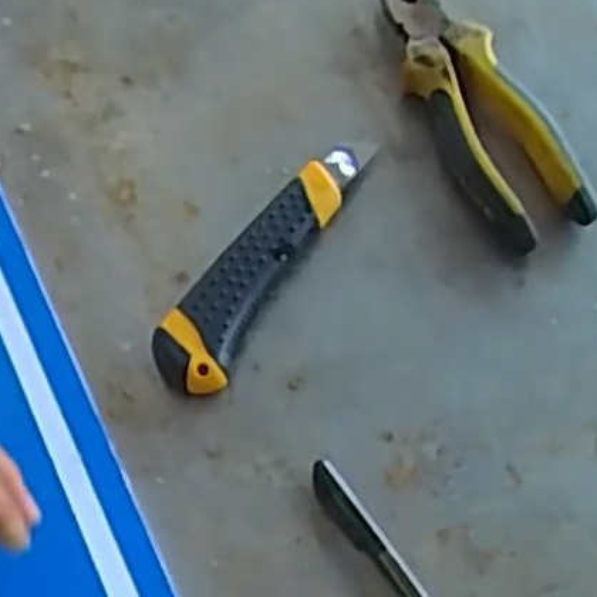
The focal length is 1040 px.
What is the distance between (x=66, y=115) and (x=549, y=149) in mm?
263

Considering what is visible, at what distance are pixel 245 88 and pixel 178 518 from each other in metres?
0.25

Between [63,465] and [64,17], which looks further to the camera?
[64,17]

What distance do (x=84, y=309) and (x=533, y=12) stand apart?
305mm

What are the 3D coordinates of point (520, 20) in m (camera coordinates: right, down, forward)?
(0.127, -0.158, 0.609)

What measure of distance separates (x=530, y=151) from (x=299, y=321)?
151mm

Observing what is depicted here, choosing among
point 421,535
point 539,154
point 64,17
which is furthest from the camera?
point 64,17

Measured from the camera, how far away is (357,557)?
0.48 meters

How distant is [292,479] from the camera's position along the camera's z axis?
49.5cm

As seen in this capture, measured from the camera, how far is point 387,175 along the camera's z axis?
565mm

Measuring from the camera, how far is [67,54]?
1.954ft

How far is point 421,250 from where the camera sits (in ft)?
1.80

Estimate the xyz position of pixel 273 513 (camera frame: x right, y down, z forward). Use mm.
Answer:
(-12, 102, 489)

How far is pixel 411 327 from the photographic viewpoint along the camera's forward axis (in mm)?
527

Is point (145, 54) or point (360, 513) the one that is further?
point (145, 54)

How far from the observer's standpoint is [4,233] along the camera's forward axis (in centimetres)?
55.2

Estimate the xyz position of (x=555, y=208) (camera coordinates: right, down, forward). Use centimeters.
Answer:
(13.4, -4.7, 55.0)

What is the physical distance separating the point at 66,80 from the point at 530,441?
32.2 centimetres

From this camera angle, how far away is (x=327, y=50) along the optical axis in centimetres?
60.4

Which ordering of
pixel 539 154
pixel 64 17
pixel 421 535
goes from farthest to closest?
pixel 64 17, pixel 539 154, pixel 421 535

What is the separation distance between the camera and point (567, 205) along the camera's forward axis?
0.54m

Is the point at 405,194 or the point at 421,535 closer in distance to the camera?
the point at 421,535

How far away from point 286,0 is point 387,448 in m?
0.28
